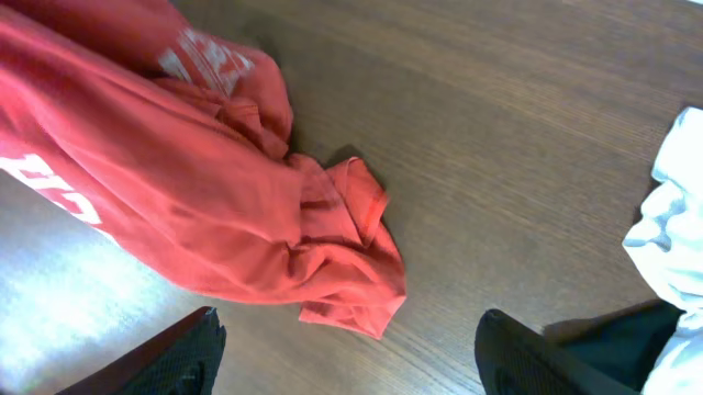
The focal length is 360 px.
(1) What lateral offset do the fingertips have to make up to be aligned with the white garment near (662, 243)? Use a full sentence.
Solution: Compared with the fingertips, the white garment near (662, 243) sits off to the side by 27.0 cm to the right.
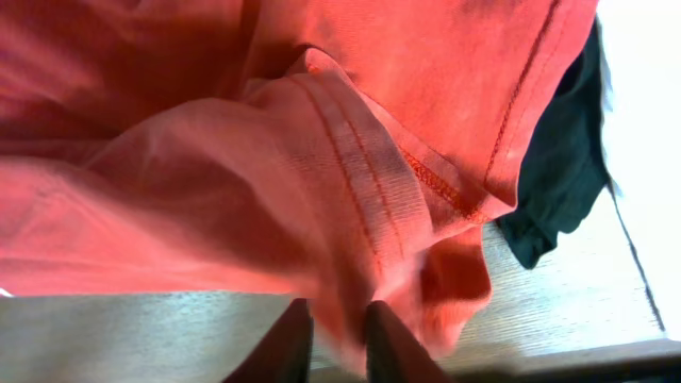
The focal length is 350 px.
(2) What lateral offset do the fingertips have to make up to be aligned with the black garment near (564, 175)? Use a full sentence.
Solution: Compared with the fingertips, the black garment near (564, 175) sits off to the side by 10.4 cm to the right.
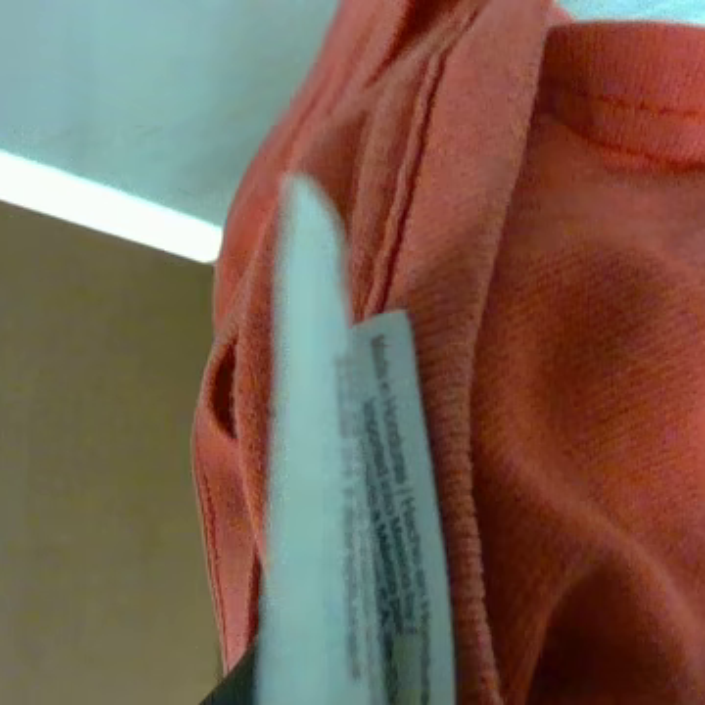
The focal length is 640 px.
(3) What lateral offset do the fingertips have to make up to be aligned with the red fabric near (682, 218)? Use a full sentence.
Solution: Compared with the fingertips, the red fabric near (682, 218) sits off to the side by 4.6 cm to the right.
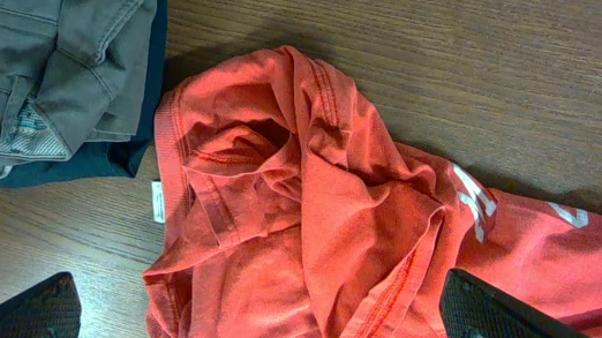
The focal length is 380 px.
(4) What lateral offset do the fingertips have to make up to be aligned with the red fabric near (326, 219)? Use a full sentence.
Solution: Compared with the fingertips, the red fabric near (326, 219) sits off to the side by 4.2 cm to the right.
